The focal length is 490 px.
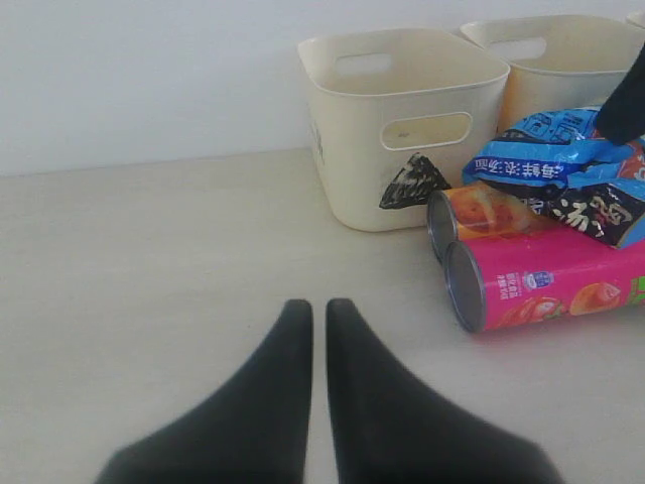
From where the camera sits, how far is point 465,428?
0.06m

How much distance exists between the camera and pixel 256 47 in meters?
0.61

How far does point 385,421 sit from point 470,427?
11mm

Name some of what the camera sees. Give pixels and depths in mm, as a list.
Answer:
- desk (152,262): 473 mm

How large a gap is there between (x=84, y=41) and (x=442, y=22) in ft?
1.42

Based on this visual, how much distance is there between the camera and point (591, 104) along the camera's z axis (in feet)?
1.40

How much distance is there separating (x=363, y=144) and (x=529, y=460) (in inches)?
15.31

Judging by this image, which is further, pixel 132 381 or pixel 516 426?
pixel 132 381

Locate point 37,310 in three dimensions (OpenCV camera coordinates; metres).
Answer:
(-0.238, 0.076, 0.422)

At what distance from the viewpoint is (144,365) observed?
0.36 metres

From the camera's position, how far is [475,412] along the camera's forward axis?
0.32 meters

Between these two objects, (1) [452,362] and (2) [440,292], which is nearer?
(1) [452,362]

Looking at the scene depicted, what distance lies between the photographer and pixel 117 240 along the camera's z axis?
0.51 meters

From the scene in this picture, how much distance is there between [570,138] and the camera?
33.9cm

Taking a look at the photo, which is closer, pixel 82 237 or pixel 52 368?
pixel 52 368

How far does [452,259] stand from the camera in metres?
0.38

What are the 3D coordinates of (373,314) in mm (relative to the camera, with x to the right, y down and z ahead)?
(42, 76, 397)

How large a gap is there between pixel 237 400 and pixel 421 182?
1.338ft
